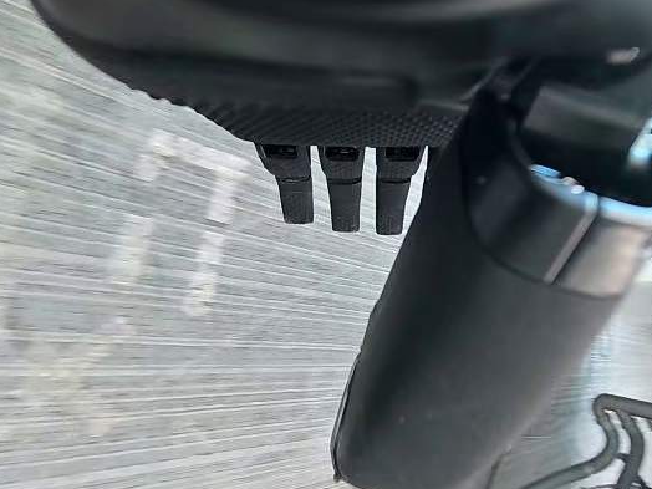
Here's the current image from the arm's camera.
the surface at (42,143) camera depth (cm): 57.0
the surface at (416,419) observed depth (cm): 6.8
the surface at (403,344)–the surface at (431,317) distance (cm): 0.9
